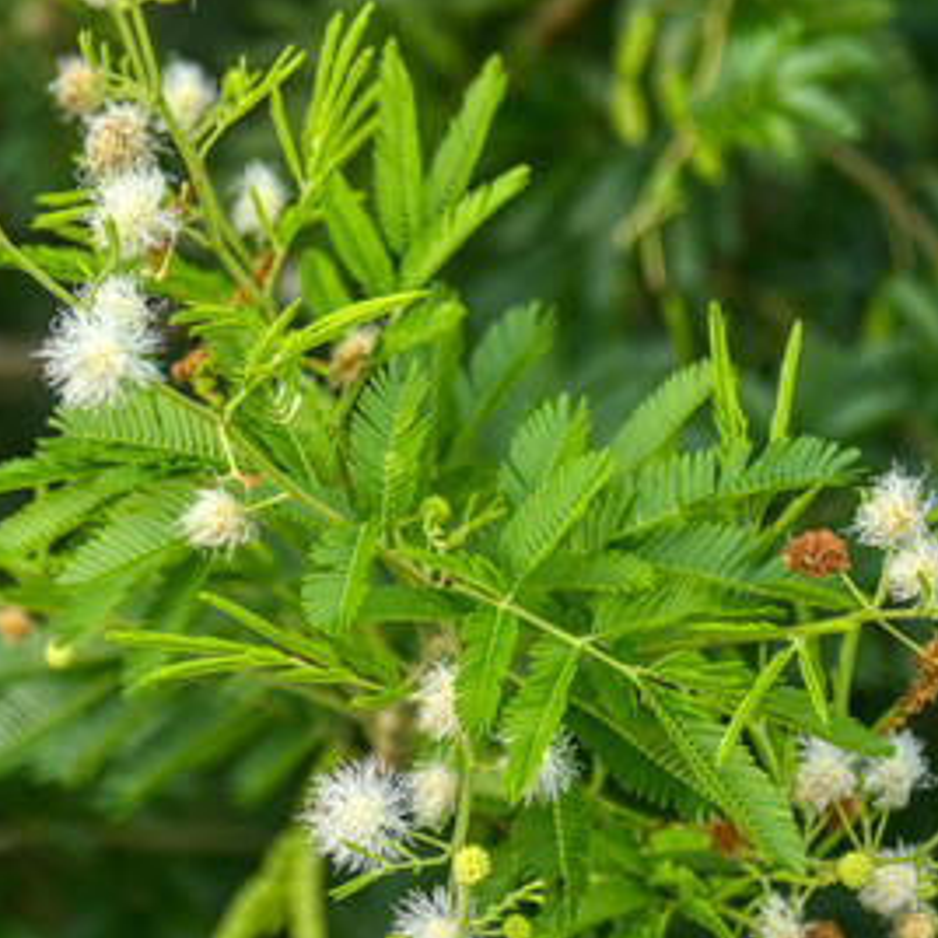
What's the real length of the green leaflet located at [397, 155], longest dimension? Reply in plain English. Answer: 3.6 cm.
Between the green leaflet located at [397, 155] and the white fluffy flower located at [99, 351], what's the distance? Reply in plain English. Answer: 7.3 cm or so.
How wide should I open the fingers to get around the green leaflet located at [397, 155]? Reply in plain English. Answer: roughly 0.8 cm
What would you say the width of the white fluffy flower located at [99, 351] is? Reply in plain English. Answer: About 1.7 cm.
